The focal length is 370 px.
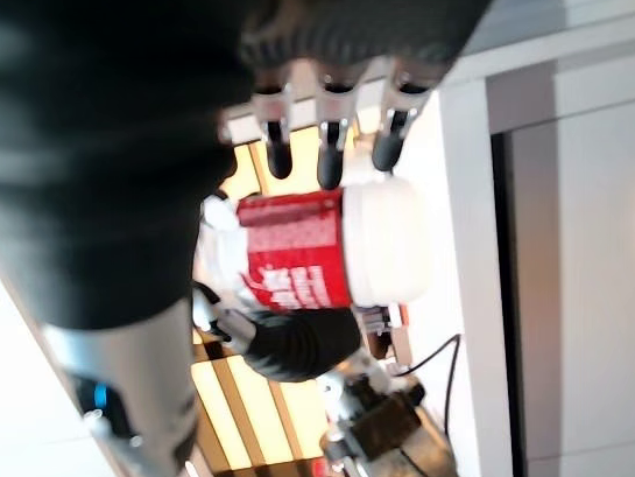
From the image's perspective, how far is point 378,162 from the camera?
177 mm

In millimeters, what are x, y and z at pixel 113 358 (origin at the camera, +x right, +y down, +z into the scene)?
(-41, 24, 70)

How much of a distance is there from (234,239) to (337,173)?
6.3 centimetres

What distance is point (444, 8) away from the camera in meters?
0.08

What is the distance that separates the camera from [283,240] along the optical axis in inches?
7.35

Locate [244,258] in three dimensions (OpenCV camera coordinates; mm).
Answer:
(-39, 11, 193)

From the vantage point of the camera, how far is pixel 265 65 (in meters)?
0.08

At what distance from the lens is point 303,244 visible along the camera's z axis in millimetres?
184

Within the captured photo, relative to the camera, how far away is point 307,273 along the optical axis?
186 millimetres

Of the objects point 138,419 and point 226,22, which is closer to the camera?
point 226,22

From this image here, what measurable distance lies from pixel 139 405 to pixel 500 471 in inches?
24.53

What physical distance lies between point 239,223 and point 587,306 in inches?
17.91

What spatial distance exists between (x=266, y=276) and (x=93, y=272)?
0.14 m

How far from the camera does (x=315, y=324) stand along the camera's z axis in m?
0.25

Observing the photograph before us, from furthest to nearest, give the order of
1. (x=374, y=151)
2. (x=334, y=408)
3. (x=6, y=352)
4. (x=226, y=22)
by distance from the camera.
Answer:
(x=6, y=352) > (x=334, y=408) > (x=374, y=151) > (x=226, y=22)

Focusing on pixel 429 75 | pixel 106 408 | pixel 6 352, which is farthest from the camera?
pixel 6 352

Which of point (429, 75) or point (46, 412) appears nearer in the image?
point (429, 75)

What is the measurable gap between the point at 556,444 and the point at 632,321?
21.2 cm

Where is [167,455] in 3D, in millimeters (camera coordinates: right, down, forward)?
(-41, 59, 93)

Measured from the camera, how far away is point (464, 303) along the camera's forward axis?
434mm

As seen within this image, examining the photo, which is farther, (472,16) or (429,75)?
(429,75)

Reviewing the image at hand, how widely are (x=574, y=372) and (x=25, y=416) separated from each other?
1067mm

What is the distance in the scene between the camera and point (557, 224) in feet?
1.40
